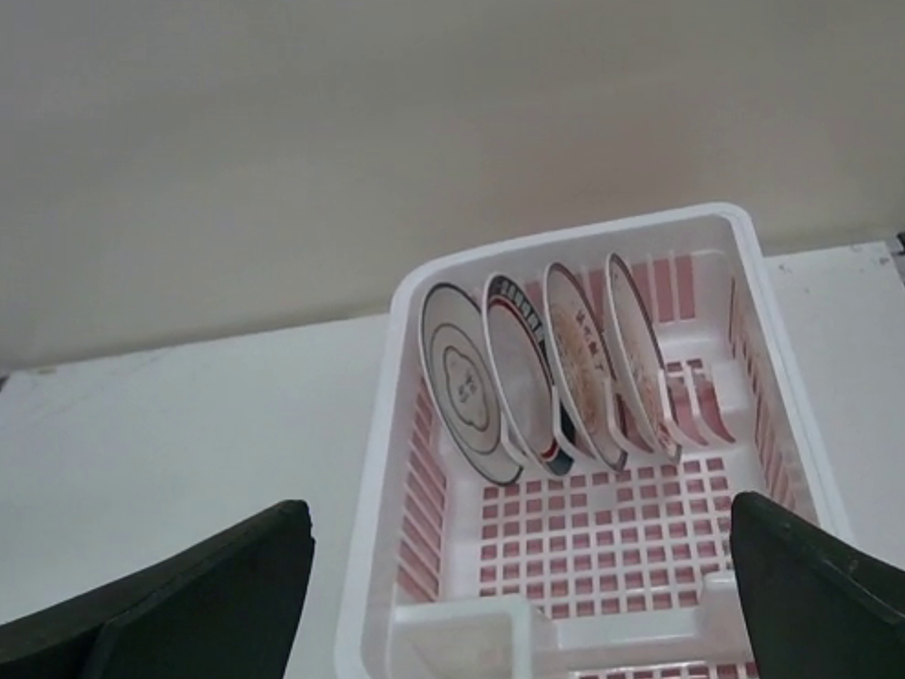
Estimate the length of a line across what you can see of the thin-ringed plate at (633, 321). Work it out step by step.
True size ≈ 17.2 cm
Opposite edges: (607, 262), (668, 458)
Size in the image = sqrt((668 - 607)^2 + (458 - 262)^2) = 205 px
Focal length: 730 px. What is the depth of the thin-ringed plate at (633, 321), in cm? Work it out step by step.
Distance from the camera = focal length * true size / size in the image = 730 * 17.2 / 205 = 61.2 cm
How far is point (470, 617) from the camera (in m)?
0.472
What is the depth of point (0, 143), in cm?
69.2
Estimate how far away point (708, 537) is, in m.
0.574
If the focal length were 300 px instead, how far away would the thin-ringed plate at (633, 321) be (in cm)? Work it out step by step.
Distance from the camera = focal length * true size / size in the image = 300 * 17.2 / 205 = 25.2 cm
